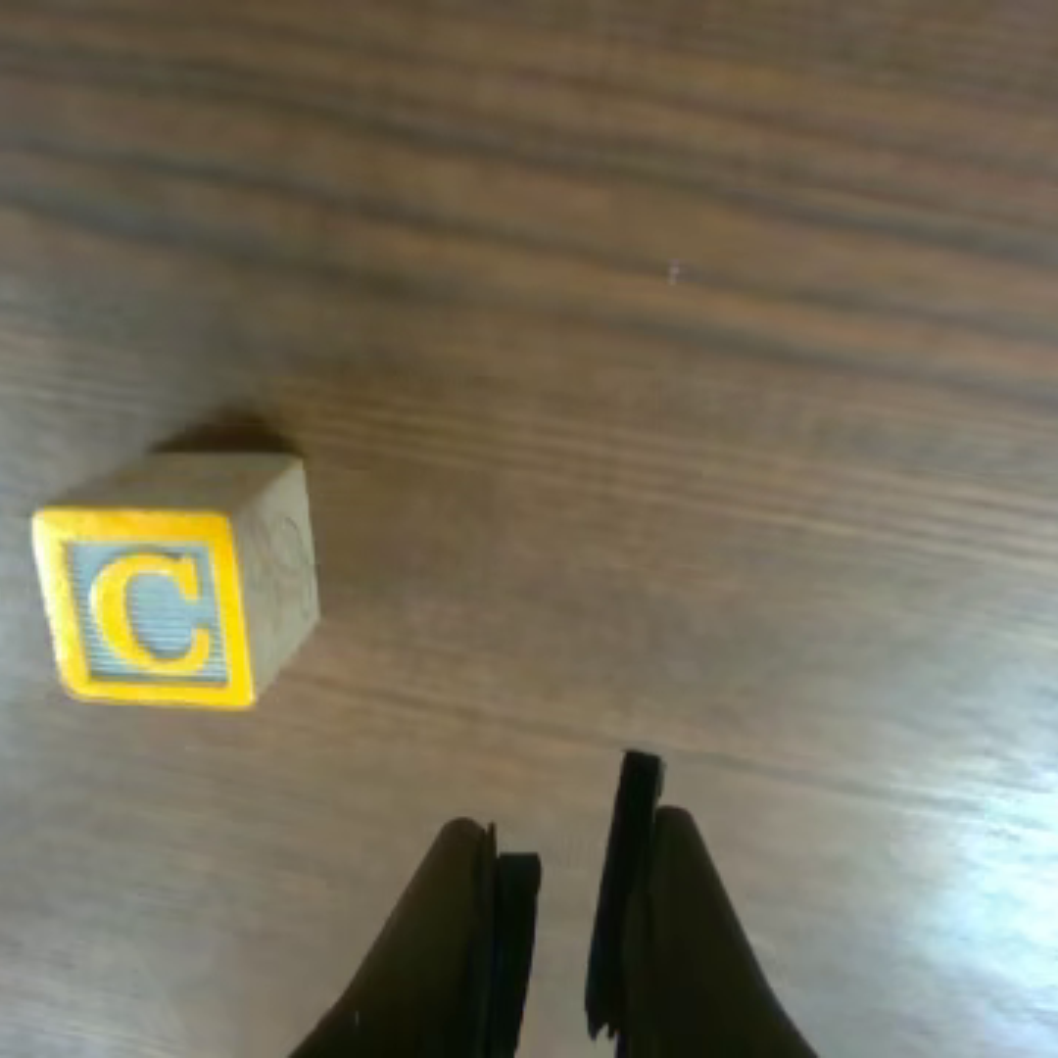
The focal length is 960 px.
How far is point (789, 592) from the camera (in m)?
0.151
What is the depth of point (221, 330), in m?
0.149
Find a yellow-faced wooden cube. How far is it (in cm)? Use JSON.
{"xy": [177, 571], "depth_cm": 13.1}
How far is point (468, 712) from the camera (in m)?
0.166
